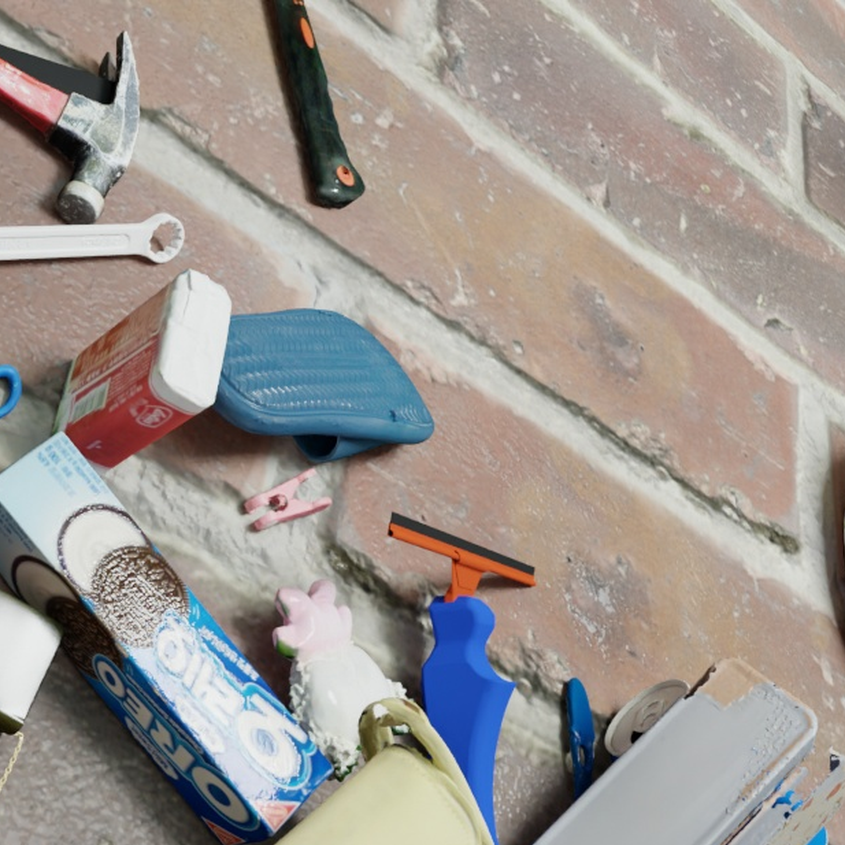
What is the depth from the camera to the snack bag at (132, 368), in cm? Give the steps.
Edge pixels: (57, 432), (229, 296)
Physical size parallel to the image plane ≈ 11.7 cm
Size in pixels = √((229 - 57)² + (432 - 296)²) = 219 px
Focal length ≈ 1260 px
Depth = focal length · physical size / size in pixels = 1260 · 11.7 / 219 = 67.3 cm
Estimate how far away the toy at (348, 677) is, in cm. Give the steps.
Edge pixels: (281, 588), (344, 777)
Physical size parallel to the image plane ≈ 11.3 cm
Size in pixels = √((344 - 281)² + (777 - 588)²) = 199 px
Depth = focal length · physical size / size in pixels = 1260 · 11.3 / 199 = 71.5 cm
